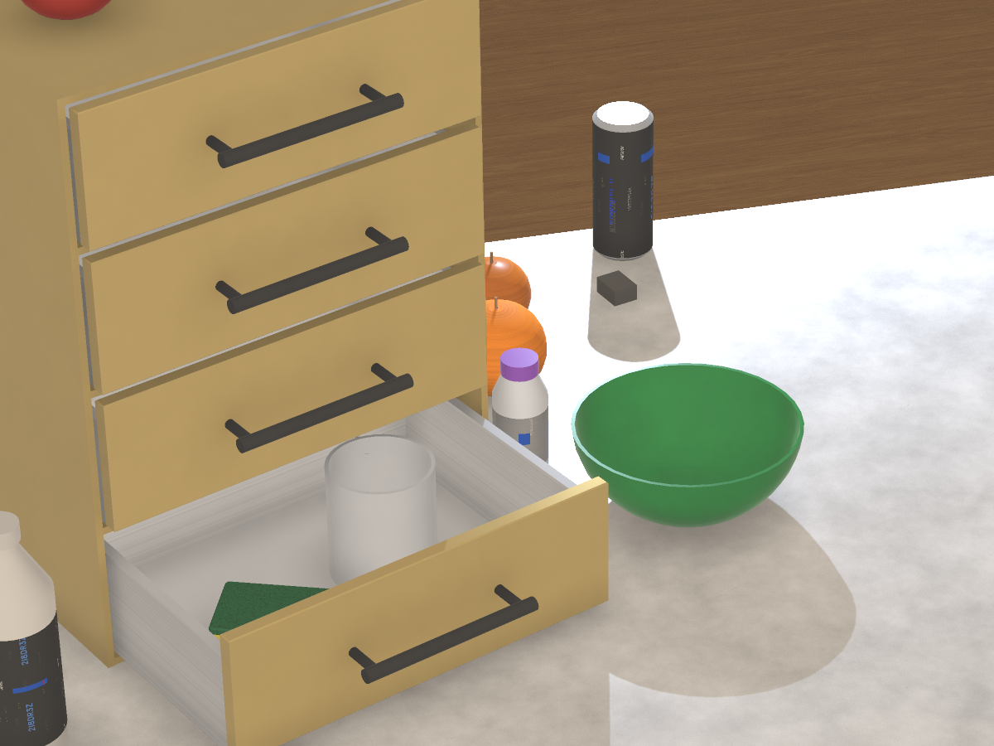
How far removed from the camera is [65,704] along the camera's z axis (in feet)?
8.266

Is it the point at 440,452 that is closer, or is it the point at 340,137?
the point at 340,137

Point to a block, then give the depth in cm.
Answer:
[616, 288], 304.5 cm

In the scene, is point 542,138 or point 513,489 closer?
point 513,489

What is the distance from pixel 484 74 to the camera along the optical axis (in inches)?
205.73

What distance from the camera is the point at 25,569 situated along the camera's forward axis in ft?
8.031

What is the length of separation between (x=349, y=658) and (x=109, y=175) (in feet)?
1.276

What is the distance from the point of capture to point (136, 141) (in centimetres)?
240.6

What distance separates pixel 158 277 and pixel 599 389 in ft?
1.538

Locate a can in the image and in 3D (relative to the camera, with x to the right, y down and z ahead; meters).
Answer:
(622, 181), at (0.109, -0.166, 3.069)

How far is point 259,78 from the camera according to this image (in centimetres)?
244.7

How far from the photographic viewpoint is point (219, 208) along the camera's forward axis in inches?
106.67

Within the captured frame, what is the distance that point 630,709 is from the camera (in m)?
2.556

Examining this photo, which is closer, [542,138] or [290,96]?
[290,96]

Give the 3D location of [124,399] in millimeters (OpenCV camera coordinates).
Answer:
(-262, 19, 2496)

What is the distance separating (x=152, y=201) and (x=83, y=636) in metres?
0.375

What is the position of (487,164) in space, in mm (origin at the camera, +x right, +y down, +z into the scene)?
(-13, -293, 4983)

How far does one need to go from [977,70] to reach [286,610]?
2930 millimetres

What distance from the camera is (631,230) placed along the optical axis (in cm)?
309.5
